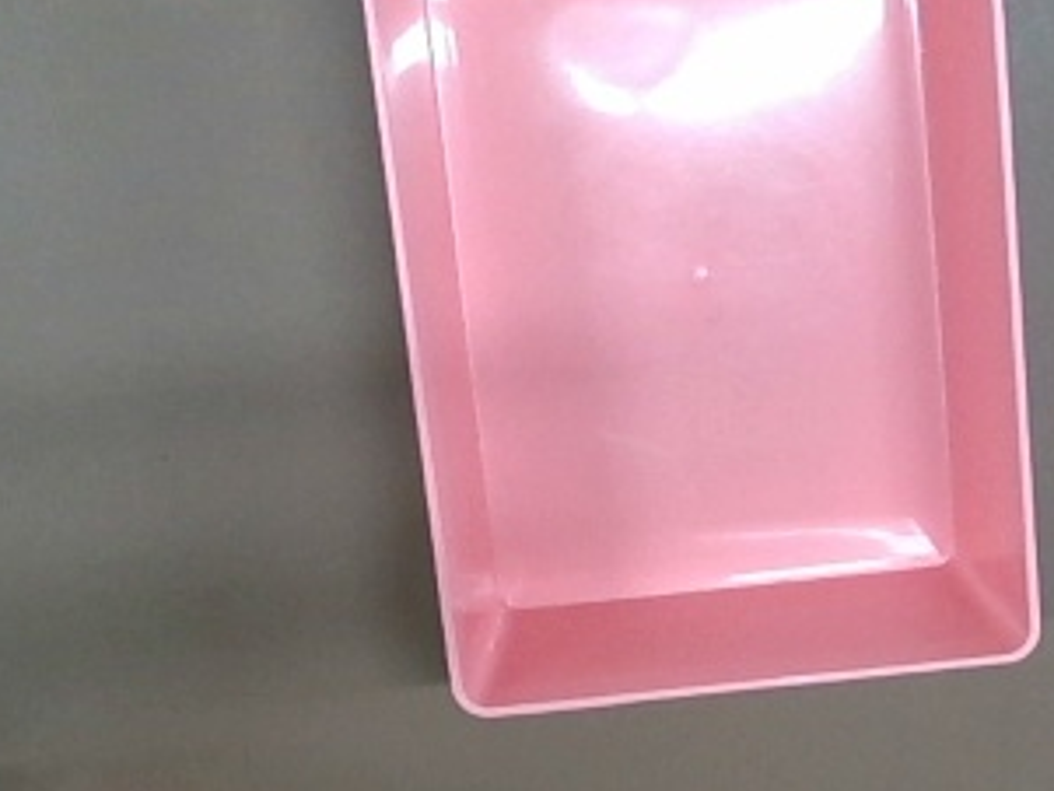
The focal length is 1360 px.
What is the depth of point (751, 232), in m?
0.621
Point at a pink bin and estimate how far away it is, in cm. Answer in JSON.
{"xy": [698, 173], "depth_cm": 61.6}
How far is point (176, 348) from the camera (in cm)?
62.8
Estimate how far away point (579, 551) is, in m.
0.646
